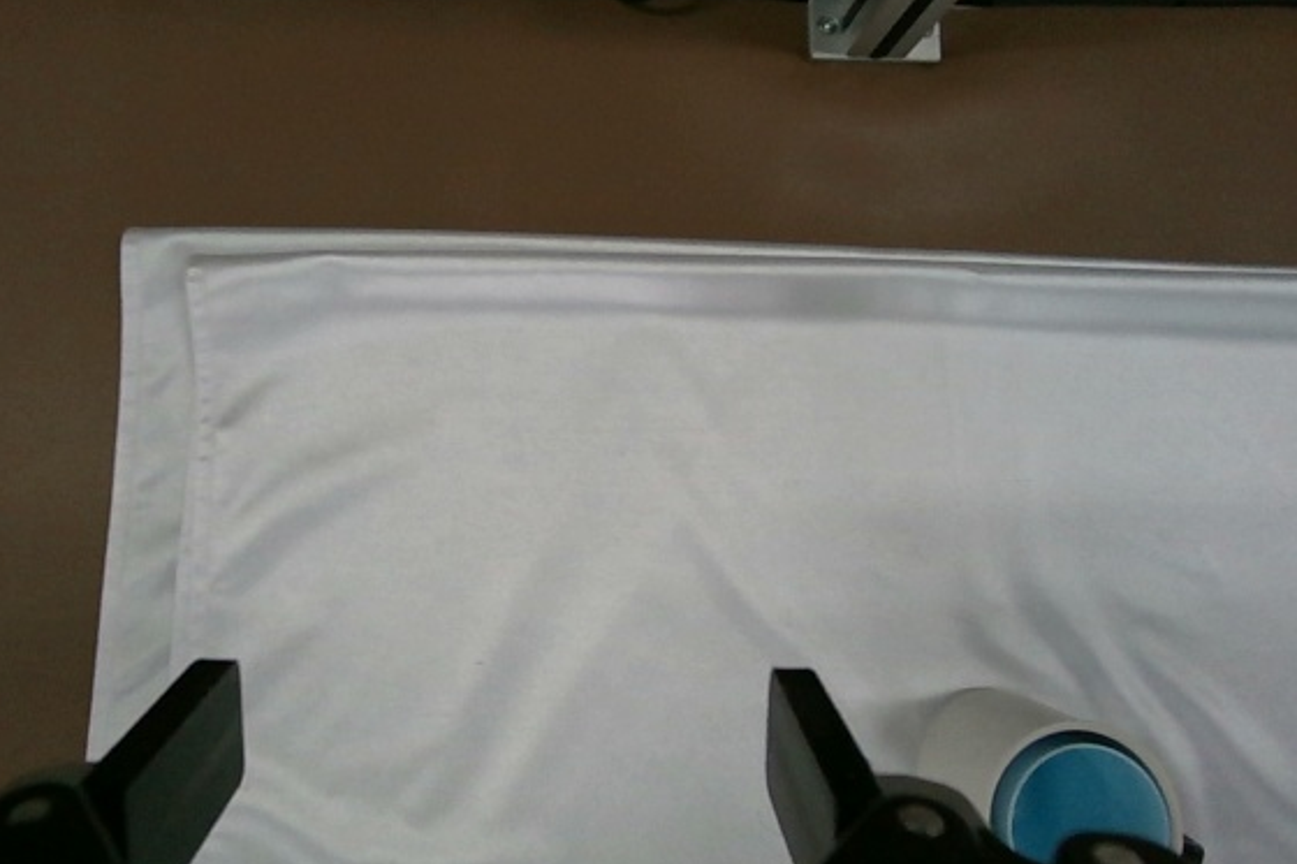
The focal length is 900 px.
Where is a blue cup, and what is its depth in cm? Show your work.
Position in the image: (1068, 786)
Edge pixels: (992, 806), (1157, 784)
Size in the image = √((1157 − 992)² + (806 − 784)²) = 166 px
True size ≈ 7.8 cm
Depth = focal length × true size / size in the image = 900 × 7.8 / 166 = 42.3 cm
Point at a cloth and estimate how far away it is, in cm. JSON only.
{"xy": [506, 508], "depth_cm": 50.9}
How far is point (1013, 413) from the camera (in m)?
0.52
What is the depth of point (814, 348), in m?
0.52
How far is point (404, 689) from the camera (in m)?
0.50
